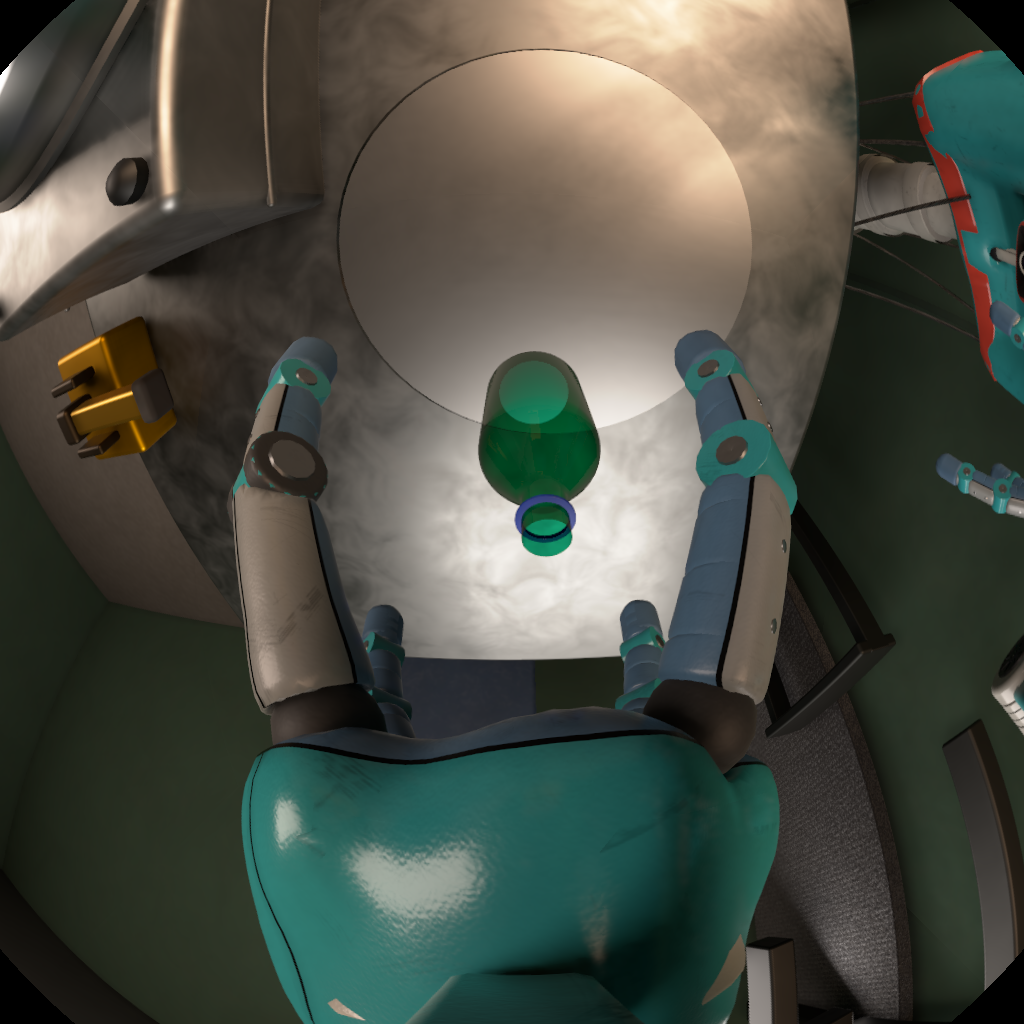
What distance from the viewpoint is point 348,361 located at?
0.331 meters

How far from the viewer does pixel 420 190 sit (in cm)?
19.9

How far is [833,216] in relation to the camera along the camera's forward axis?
0.215 m

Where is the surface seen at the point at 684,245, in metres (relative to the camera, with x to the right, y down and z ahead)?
(0.118, -0.182, 0.218)

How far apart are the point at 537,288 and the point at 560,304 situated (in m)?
0.019

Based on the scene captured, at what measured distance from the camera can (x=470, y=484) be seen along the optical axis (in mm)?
419

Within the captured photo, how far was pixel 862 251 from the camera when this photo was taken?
0.747m

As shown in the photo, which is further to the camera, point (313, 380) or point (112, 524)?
point (112, 524)

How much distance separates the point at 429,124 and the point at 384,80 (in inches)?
3.82

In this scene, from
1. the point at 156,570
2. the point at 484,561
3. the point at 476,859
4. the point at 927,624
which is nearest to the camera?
the point at 476,859

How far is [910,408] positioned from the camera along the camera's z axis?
0.717 m

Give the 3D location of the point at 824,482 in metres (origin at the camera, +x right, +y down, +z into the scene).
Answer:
(1.126, -0.106, 1.159)

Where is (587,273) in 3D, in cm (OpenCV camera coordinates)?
(5.1, -16.0, 23.7)

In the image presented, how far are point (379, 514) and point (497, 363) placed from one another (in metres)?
0.243

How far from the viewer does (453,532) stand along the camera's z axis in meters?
0.462

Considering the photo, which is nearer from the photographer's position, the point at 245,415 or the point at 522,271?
the point at 522,271

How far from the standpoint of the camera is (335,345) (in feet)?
1.050

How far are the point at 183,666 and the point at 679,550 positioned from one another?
293.7cm

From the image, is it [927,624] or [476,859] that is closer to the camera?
[476,859]

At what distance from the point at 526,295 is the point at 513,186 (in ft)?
0.254

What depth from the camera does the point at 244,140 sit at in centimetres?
11.8

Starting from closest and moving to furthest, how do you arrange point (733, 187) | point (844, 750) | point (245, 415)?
point (733, 187) → point (245, 415) → point (844, 750)

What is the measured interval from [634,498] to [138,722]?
3051 millimetres
